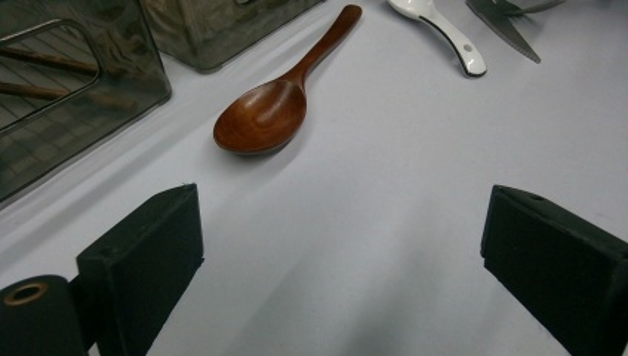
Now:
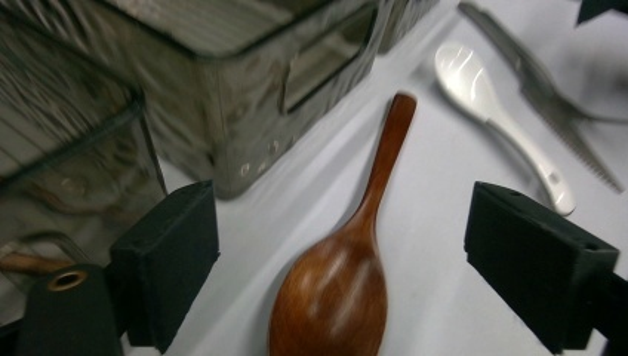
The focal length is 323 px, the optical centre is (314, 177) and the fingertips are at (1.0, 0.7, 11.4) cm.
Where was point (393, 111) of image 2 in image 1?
[341, 16]
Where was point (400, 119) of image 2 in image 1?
[345, 21]
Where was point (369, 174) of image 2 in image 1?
[309, 51]
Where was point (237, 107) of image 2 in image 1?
out of view
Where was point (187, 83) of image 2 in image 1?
out of view
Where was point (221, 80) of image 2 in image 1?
out of view
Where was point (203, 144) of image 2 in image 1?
[180, 21]
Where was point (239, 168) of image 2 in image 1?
[209, 43]
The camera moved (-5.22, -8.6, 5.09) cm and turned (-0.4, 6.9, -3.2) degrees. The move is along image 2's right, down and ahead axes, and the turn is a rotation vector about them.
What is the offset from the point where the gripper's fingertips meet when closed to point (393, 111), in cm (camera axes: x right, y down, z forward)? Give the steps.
In image 1: (341, 16)
Lens distortion: small
Corrected for the turn = (341, 16) rotated by (0.4, -6.9, 3.2) degrees = (311, 15)
Parallax in y = 15 − 111 = -96 px
Pixels from centre = 15 − 177 = -162 px
Depth = (focal length × move down − pixels from centre × move ahead) ÷ parallax = (323 × (-8.6) − (-162) × 5.09) ÷ (-96) = (-2777.8 − (-824.58)) ÷ (-96) = -1953.22 ÷ (-96) = 20.3 cm
Right of the camera = (x − centre x) × depth ÷ focal length = (393 − 314) × 20.3 ÷ 323 = 5.0 cm
Down from the camera = (y − centre y) × depth ÷ focal length = (111 − 177) × 20.3 ÷ 323 = -4.1 cm
From the fingertips = (right, down, depth) − fingertips = (5.0, -4.1, 20.3) − (1.0, 0.7, 11.4) = (4.0, -4.8, 8.9) cm
If I closed now, would that point be between the fingertips? no
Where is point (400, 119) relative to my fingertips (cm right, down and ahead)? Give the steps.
In image 1: (345, 21)
Lens distortion: small
Corrected for the turn = (345, 21) rotated by (0.4, -6.9, 3.2) degrees = (315, 20)
Parallax in y = 20 − 119 = -99 px
Pixels from centre = 20 − 177 = -157 px
Depth = (focal length × move down − pixels from centre × move ahead) ÷ parallax = (323 × (-8.6) − (-157) × 5.09) ÷ (-99) = (-2777.8 − (-799.13)) ÷ (-99) = -1978.67 ÷ (-99) = 20.0 cm
Right of the camera = (x − centre x) × depth ÷ focal length = (400 − 314) × 20.0 ÷ 323 = 5.3 cm
Down from the camera = (y − centre y) × depth ÷ focal length = (119 − 177) × 20.0 ÷ 323 = -3.6 cm
From the fingertips = (right, down, depth) − fingertips = (5.3, -3.6, 20.0) − (1.0, 0.7, 11.4) = (4.3, -4.3, 8.6) cm
If I closed now, would that point be between the fingertips? no
